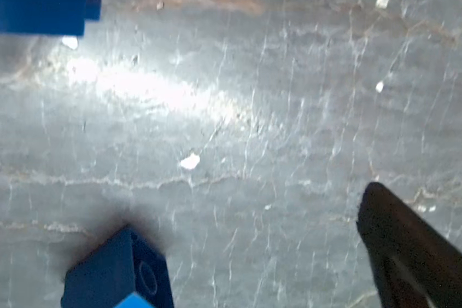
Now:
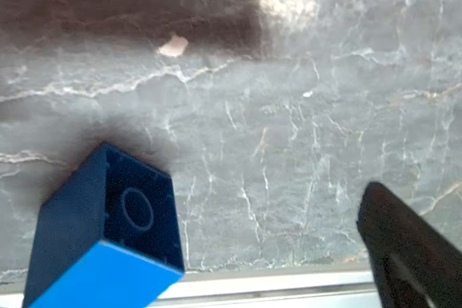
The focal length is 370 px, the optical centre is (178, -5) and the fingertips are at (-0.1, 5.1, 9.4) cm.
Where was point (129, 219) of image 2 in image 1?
[145, 284]
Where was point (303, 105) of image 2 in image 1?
[263, 215]
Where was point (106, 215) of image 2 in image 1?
[135, 276]
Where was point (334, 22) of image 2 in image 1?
[289, 159]
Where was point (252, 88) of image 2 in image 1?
[233, 198]
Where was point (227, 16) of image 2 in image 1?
[227, 147]
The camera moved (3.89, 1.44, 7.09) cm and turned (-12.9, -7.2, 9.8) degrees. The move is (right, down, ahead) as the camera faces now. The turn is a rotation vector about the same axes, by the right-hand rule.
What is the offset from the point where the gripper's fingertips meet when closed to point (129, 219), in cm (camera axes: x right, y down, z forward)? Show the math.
In image 1: (145, 284)
Lens distortion: small
Corrected for the turn = (145, 284) rotated by (12.9, 7.2, -9.8) degrees = (230, 167)
Disparity in x = 230 - 129 = 101 px
Pixels from centre = 230 - 178 = 52 px
Depth = (focal length * move right - pixels from centre * move ahead) / disparity = (370 * 3.89 - 52 * 7.09) / 101 = (1439.3 - 368.68) / 101 = 1070.62 / 101 = 10.6 cm
Right of the camera ~ -1.4 cm
Down from the camera ~ 6.0 cm
From the fingertips = (right, down, depth) - fingertips = (-1.4, 6.0, 10.6) - (-0.1, 5.1, 9.4) = (-1.3, 0.9, 1.2) cm
Would the fingertips close on that exact spot? maybe
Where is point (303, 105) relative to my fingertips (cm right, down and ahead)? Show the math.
In image 1: (263, 215)
Lens distortion: small
Corrected for the turn = (263, 215) rotated by (12.9, 7.2, -9.8) degrees = (331, 101)
Disparity in x = 331 - 303 = 28 px
Pixels from centre = 331 - 178 = 153 px
Depth = (focal length * move right - pixels from centre * move ahead) / disparity = (370 * 3.89 - 153 * 7.09) / 28 = (1439.3 - 1084.77) / 28 = 354.53 / 28 = 12.7 cm
Right of the camera ~ 4.3 cm
Down from the camera ~ 3.5 cm
From the fingertips = (right, down, depth) - fingertips = (4.3, 3.5, 12.7) - (-0.1, 5.1, 9.4) = (4.4, -1.6, 3.3) cm
Would the fingertips close on that exact spot? no
